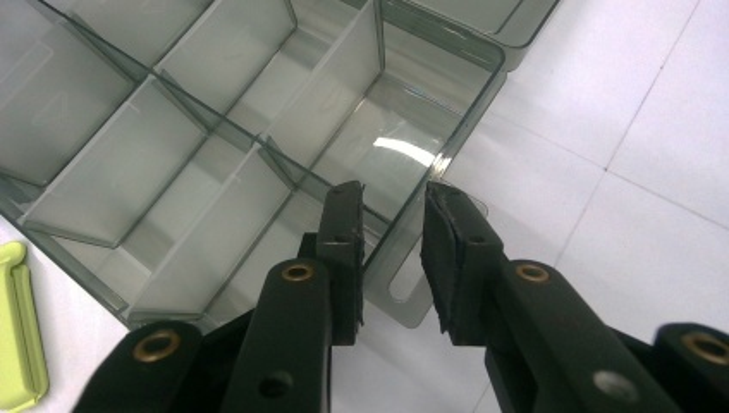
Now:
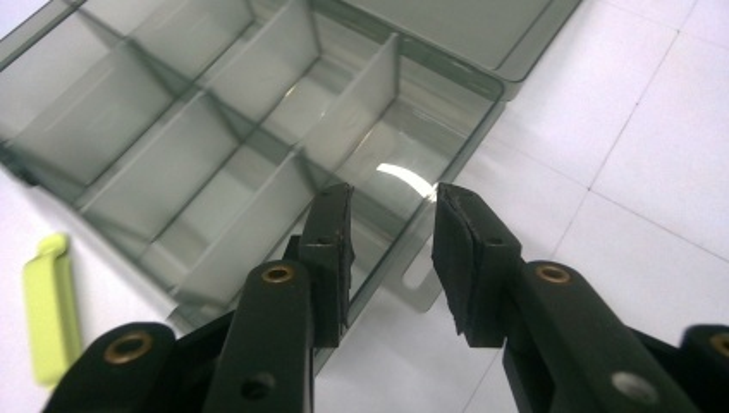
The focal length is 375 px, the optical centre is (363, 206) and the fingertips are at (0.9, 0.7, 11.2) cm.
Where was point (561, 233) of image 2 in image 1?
[574, 221]
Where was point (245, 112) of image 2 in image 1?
[204, 98]
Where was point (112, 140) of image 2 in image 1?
[67, 133]
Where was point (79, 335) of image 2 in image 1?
[42, 353]
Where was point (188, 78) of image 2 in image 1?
[141, 60]
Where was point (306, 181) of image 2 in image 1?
[281, 174]
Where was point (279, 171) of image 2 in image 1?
[244, 163]
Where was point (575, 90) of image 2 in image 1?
[588, 54]
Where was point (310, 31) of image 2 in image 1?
[281, 0]
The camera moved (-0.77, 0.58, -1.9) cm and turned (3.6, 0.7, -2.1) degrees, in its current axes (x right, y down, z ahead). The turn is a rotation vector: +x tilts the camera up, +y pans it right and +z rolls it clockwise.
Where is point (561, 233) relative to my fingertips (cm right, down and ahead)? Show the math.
Match in image 1: (574, 221)
Lens distortion: small
Corrected for the turn = (574, 221) rotated by (-3.6, -0.7, 2.1) degrees = (568, 252)
Parallax in y = 252 − 233 = 19 px
Pixels from centre = 252 − 206 = 46 px
Depth = (focal length × move down − pixels from centre × move ahead) ÷ parallax = (375 × 0.58 − 46 × (-1.9)) ÷ 19 = (217.5 − (-87.4)) ÷ 19 = 304.9 ÷ 19 = 16.0 cm
Right of the camera = (x − centre x) × depth ÷ focal length = (561 − 363) × 16.0 ÷ 375 = 8.4 cm
Down from the camera = (y − centre y) × depth ÷ focal length = (233 − 206) × 16.0 ÷ 375 = 1.2 cm
From the fingertips = (right, down, depth) − fingertips = (8.4, 1.2, 16.0) − (0.9, 0.7, 11.2) = (7.5, 0.5, 4.8) cm
Is that point where the fingertips would close? no
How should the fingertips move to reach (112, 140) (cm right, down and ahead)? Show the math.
Match in image 1: (67, 133)
Lens distortion: small
Corrected for the turn = (67, 133) rotated by (-3.6, -0.7, 2.1) degrees = (65, 146)
Parallax in x = 65 − 112 = -47 px
Pixels from centre = 65 − 363 = -298 px
Depth = (focal length × move right − pixels from centre × move ahead) ÷ parallax = (375 × (-0.77) − (-298) × (-1.9)) ÷ (-47) = (-288.75 − 566.2) ÷ (-47) = -854.95 ÷ (-47) = 18.2 cm
Right of the camera = (x − centre x) × depth ÷ focal length = (112 − 363) × 18.2 ÷ 375 = -12.2 cm
Down from the camera = (y − centre y) × depth ÷ focal length = (140 − 206) × 18.2 ÷ 375 = -3.2 cm
From the fingertips = (right, down, depth) − fingertips = (-12.2, -3.2, 18.2) − (0.9, 0.7, 11.2) = (-13.1, -3.9, 7.0) cm
Is that point where the fingertips would close? no
